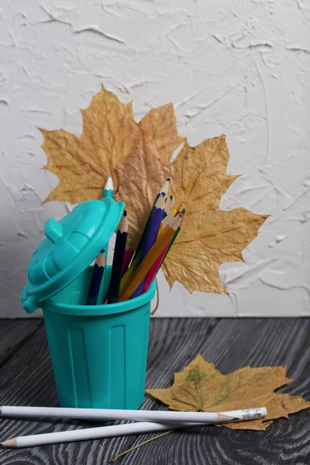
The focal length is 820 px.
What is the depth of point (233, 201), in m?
0.835
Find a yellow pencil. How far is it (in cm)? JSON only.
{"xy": [150, 258], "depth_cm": 62.4}
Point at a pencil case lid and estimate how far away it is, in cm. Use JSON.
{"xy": [69, 249], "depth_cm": 58.2}
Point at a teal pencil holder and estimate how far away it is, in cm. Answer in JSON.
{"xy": [80, 327], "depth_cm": 61.8}
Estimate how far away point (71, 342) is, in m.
0.627
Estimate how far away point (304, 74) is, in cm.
80.7
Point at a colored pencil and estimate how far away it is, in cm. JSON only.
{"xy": [151, 234], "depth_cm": 63.4}
